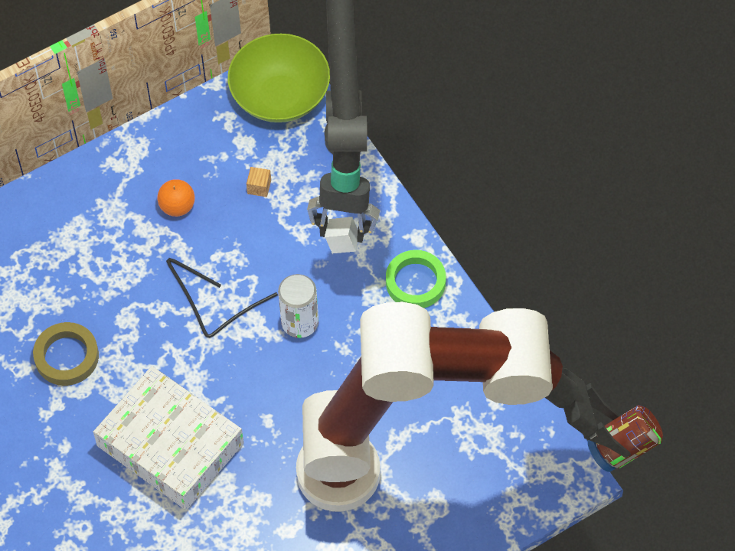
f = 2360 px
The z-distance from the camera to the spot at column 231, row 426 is 4.0 m.
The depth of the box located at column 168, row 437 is 4.0 m.
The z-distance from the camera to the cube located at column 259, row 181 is 4.3 m.
